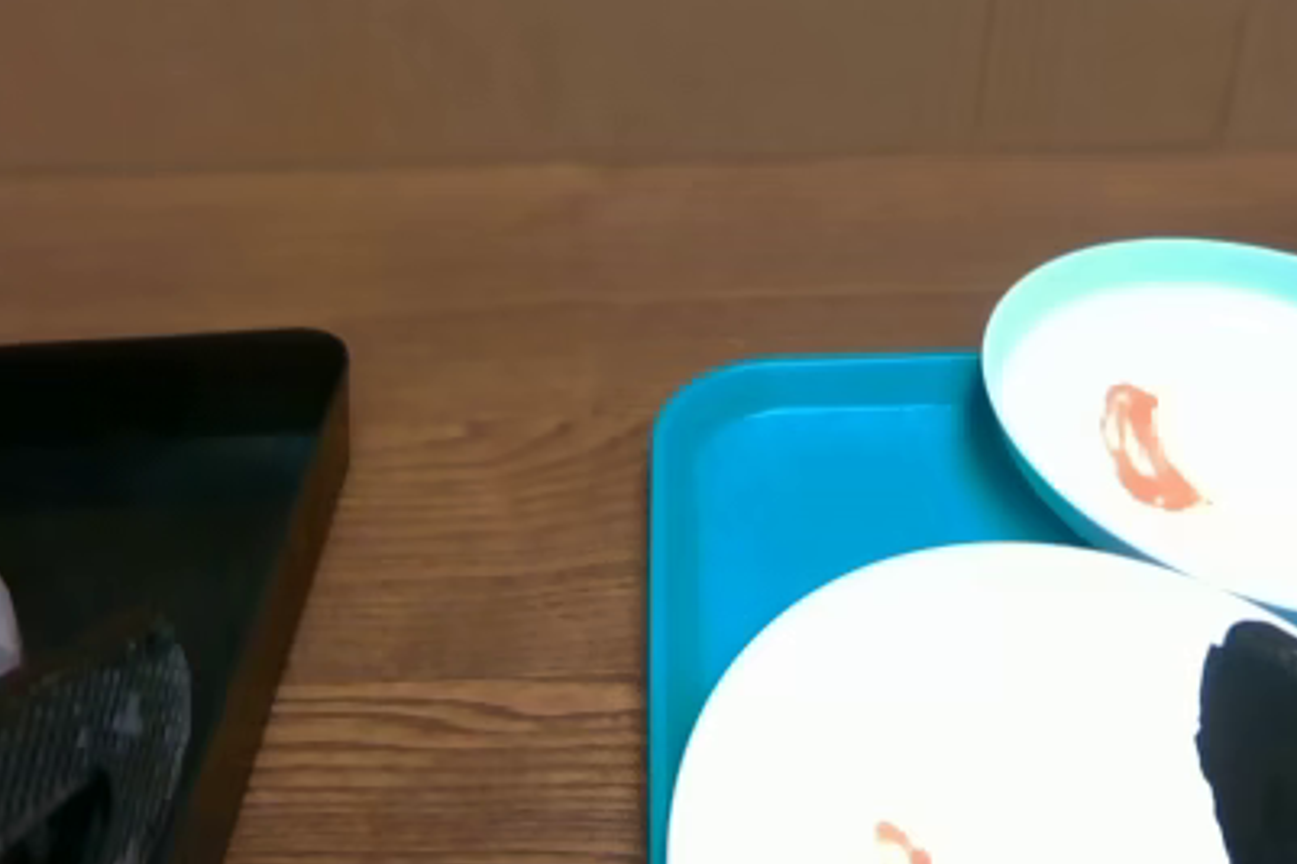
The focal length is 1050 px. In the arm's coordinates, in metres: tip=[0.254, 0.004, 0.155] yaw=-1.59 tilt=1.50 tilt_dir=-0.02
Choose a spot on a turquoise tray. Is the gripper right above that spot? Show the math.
Turquoise tray: pixel (832, 467)
Spot straight below the gripper: below the picture
Offset right in the picture ≈ 0.049 m
Offset up in the picture ≈ 0.229 m
Picture right, in the arm's axes = (cos(yaw), sin(yaw)) = (cos(-1.59), sin(-1.59)) = (-0.019, -1.000)
Picture up, in the arm's axes = (-sin(yaw), cos(yaw)) = (1.000, -0.019)
Move = offset right × picture right + offset up × picture up = 0.049 × (-0.019, -1.000) + 0.229 × (1.000, -0.019) = (0.228, -0.053) m
Target = tip + move = (0.254, 0.004) + (0.228, -0.053) = (0.482, -0.049) m
Length of the move = √(0.228² + (-0.053)²) = 0.234 m
Lined up (within 0.02 m)? 0.234 ≥ 0.02, so no
